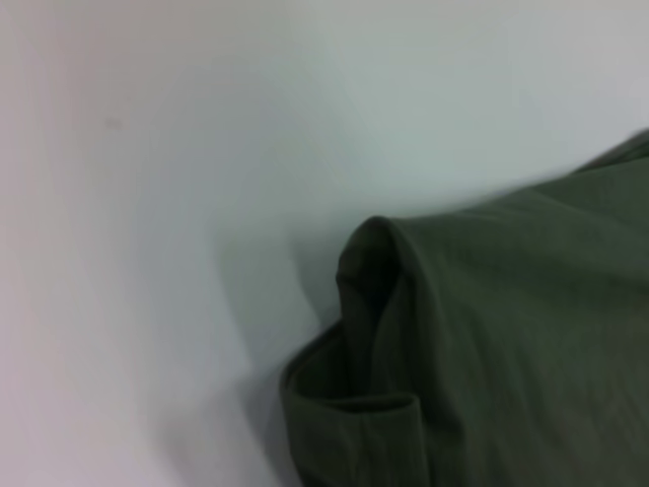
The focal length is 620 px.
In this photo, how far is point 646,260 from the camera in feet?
0.95

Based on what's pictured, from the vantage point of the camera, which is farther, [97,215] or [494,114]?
[494,114]

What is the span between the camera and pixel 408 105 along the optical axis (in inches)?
11.14

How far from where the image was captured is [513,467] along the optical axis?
215mm

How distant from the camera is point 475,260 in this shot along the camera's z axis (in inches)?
8.84

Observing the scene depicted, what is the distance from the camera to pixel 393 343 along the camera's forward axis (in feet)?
0.63

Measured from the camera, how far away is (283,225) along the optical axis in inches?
8.76

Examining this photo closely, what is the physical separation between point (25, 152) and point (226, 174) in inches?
2.51

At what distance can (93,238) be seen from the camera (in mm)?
186

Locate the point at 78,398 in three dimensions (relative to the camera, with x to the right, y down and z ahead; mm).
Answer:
(-64, 41, 168)

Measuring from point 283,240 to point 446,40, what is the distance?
162 mm

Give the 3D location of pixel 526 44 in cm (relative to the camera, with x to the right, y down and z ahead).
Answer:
(12.0, -11.7, 35.8)

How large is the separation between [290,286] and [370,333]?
0.108ft

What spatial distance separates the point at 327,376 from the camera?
0.666 ft

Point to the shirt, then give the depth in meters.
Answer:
(477, 345), 0.210 meters

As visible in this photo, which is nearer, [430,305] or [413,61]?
[430,305]

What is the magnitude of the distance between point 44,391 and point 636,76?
0.41 metres
